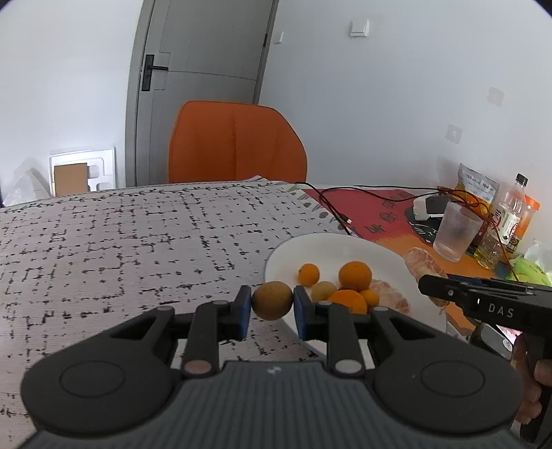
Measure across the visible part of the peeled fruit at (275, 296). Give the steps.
True size ≈ 2.3 cm
Endpoints: (257, 315), (287, 285)
Size in pixels = √((287 − 257)² + (315 − 285)²) = 42 px
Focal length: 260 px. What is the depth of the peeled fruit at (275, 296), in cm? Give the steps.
Distance from the camera = focal length × true size / size in pixels = 260 × 2.3 / 42 = 14.2 cm
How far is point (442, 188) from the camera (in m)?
0.60
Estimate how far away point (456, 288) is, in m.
0.16
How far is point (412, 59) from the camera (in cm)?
67.6
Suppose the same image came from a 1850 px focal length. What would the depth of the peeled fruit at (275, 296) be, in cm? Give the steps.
Distance from the camera = focal length × true size / size in pixels = 1850 × 2.3 / 42 = 101.3 cm
